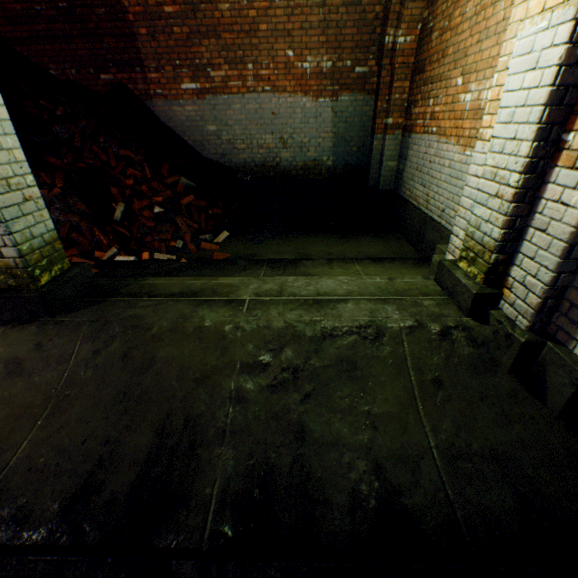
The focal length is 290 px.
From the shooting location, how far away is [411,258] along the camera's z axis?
414 cm

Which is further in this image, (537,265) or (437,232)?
(437,232)

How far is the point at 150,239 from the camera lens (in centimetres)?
507

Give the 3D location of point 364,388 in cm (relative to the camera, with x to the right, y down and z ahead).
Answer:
(52, 69, 200)

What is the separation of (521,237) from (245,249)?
3.74 m

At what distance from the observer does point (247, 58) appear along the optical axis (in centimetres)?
550

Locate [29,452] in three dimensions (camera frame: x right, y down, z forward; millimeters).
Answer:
(-1583, 994, 1762)

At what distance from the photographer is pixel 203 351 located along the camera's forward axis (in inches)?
86.0

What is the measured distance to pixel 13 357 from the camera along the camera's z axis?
2209mm

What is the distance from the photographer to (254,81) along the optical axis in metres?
5.71

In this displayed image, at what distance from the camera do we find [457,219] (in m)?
2.81

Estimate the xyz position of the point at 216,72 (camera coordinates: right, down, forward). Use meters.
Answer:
(-1.42, -4.23, 5.65)

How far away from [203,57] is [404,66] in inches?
146

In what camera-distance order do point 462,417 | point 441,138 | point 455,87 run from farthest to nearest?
point 441,138 → point 455,87 → point 462,417

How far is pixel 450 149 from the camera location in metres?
3.77

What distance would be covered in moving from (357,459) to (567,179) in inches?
79.6

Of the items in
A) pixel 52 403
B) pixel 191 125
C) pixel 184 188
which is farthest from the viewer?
pixel 191 125

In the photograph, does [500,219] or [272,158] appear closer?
[500,219]

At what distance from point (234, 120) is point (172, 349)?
5587mm

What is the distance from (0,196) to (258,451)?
254 centimetres

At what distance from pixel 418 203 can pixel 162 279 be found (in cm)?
410

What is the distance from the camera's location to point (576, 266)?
1734mm

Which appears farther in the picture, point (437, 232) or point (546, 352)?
point (437, 232)
